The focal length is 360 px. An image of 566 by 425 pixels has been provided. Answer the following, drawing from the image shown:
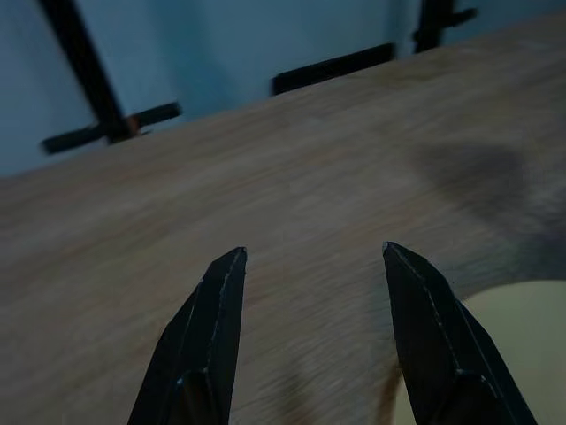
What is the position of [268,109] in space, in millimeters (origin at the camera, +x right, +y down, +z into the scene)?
(-22, -116, 416)

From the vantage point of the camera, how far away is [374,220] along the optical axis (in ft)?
0.905

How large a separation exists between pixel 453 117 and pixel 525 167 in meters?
0.097

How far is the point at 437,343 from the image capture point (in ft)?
0.238

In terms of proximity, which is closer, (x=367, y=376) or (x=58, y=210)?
(x=367, y=376)

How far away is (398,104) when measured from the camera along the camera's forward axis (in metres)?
0.407

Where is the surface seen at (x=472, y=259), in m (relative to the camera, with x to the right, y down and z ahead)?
(0.125, 0.033, 0.242)

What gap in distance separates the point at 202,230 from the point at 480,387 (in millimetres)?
237

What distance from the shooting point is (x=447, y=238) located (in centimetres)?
25.7

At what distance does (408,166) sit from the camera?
324 mm

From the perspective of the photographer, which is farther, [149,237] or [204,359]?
[149,237]

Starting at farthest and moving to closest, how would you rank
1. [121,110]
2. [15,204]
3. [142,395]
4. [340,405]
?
[121,110] > [15,204] > [340,405] > [142,395]

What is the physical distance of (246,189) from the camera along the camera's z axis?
31.2 centimetres

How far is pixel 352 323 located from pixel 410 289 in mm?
135

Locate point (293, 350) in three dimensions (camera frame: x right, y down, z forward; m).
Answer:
(0.003, 0.079, 0.204)

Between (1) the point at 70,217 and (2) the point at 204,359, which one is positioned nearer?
(2) the point at 204,359

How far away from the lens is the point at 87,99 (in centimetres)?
67.5

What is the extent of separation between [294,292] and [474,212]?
15.3 cm

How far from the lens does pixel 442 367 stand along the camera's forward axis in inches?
2.74

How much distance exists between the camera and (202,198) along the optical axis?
0.305 metres

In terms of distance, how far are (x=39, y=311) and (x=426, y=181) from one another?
0.984ft

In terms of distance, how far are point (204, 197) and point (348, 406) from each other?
195 millimetres

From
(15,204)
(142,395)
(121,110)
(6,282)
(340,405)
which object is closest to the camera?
(142,395)
